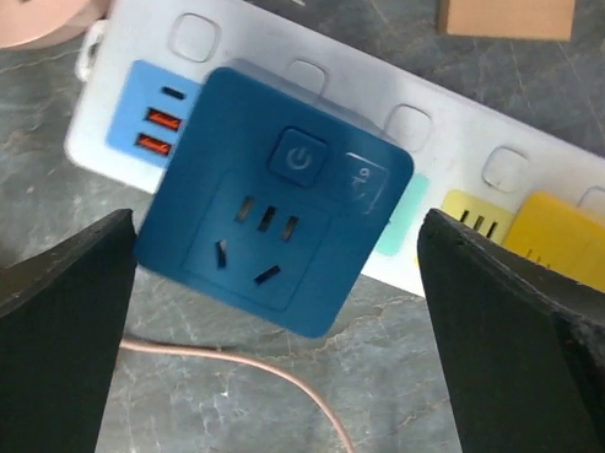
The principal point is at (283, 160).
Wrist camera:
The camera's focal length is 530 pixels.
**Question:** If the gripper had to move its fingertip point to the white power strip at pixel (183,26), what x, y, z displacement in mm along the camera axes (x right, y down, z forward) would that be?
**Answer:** [-33, -64, 36]

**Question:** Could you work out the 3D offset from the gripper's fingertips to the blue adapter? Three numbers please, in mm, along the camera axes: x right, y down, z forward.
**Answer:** [2, -11, -12]

